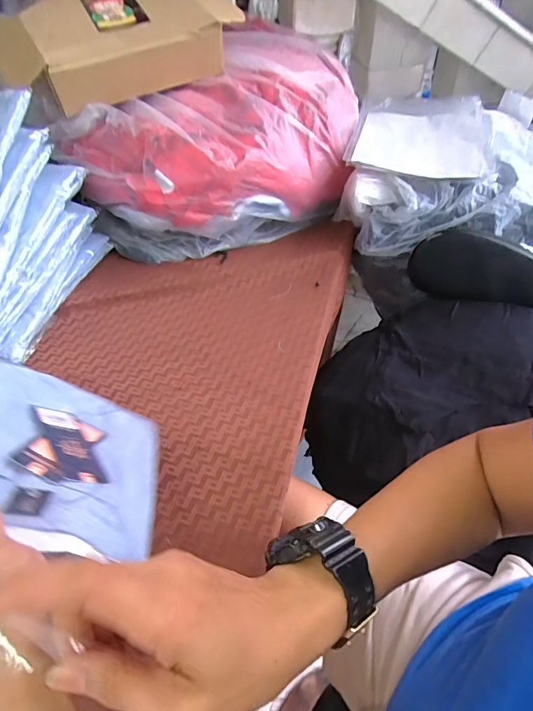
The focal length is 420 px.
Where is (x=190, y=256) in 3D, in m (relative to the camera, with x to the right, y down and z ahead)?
(-0.136, -0.178, 0.746)

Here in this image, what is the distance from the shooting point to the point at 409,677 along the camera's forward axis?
402mm

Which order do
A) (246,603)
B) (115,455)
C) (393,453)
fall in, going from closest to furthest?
1. (246,603)
2. (115,455)
3. (393,453)

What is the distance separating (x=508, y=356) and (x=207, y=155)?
20.37 inches

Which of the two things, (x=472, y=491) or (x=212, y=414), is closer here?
(x=472, y=491)

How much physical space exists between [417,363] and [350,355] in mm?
117

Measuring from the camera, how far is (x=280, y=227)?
77.4 cm

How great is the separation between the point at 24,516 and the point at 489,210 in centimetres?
72.8

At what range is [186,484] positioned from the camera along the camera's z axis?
1.604 feet

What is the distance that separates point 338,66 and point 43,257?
2.047 feet

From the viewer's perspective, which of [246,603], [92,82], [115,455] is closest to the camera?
[246,603]

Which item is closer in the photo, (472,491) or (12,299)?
(472,491)

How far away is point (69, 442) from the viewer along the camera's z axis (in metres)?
0.390

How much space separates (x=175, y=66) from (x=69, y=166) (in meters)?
0.231

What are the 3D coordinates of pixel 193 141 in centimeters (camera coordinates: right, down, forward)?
(-10.8, -31.5, 61.3)

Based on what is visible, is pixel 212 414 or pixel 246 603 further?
pixel 212 414

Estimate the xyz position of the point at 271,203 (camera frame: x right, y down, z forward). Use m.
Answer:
(0.008, -0.257, 0.702)

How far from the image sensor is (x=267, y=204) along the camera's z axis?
0.698 m

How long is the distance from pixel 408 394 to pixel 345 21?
32.21 inches

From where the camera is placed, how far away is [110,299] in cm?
69.5

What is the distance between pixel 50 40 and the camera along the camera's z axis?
23.50 inches

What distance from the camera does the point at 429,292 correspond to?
736 millimetres

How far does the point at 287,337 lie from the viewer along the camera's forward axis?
642 millimetres
